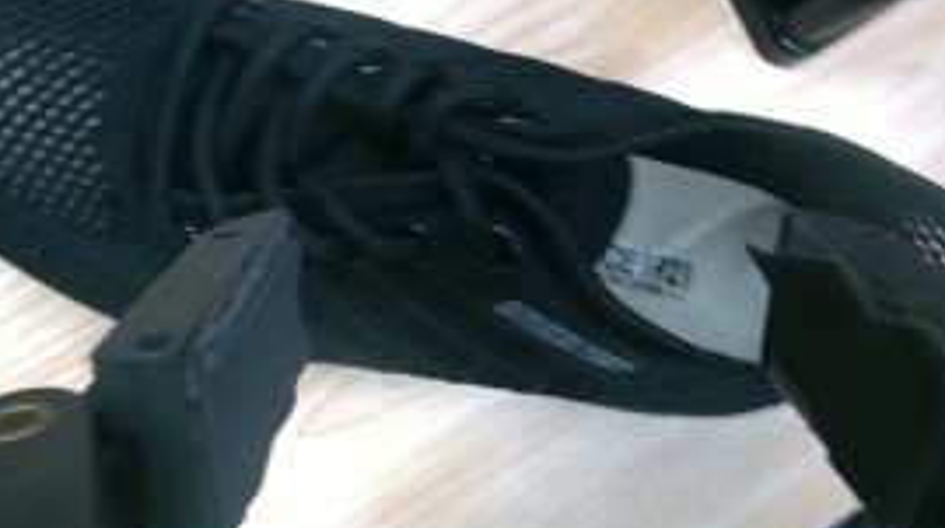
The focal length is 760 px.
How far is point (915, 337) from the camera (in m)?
0.078
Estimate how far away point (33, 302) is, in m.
0.226
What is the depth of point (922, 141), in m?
0.274
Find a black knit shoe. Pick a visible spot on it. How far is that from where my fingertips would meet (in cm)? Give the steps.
Where the fingertips would meet: pixel (547, 286), depth ~ 11.2 cm
Black knit shoe: pixel (99, 96), depth ~ 19.7 cm
Forward = object depth - fingertip depth = 19.7 - 11.2 = 8.5 cm
Right of the fingertips ~ -10.9 cm
Down from the fingertips ~ -4.8 cm
Distance = sqrt(forward**2 + right**2 + down**2) = sqrt(8.5**2 + (-10.9)**2 + (-4.8)**2) = 14.6 cm
